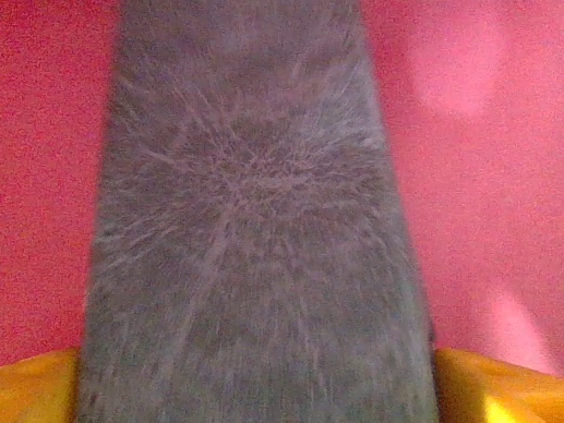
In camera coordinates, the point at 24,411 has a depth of 6.4 centimetres.
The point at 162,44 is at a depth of 10.4 centimetres.
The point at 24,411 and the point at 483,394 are 7.5 centimetres apart.
